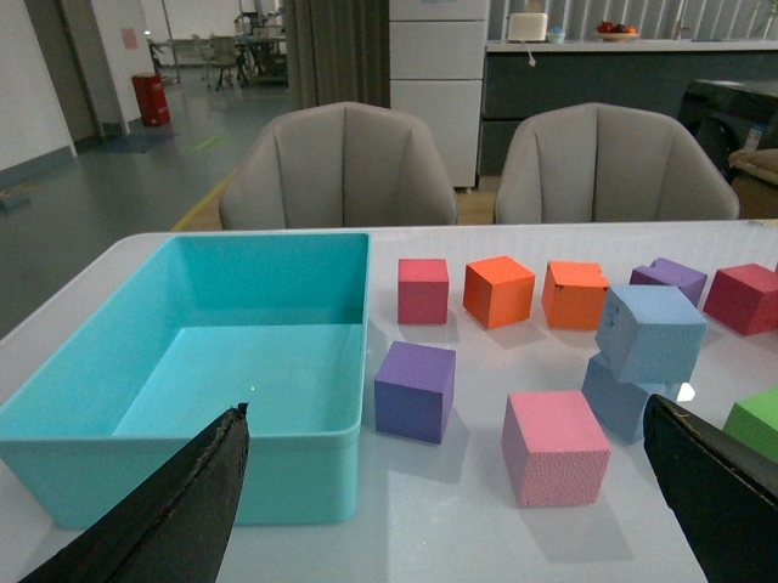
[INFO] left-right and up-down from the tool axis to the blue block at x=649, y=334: 19 cm right; 14 cm down
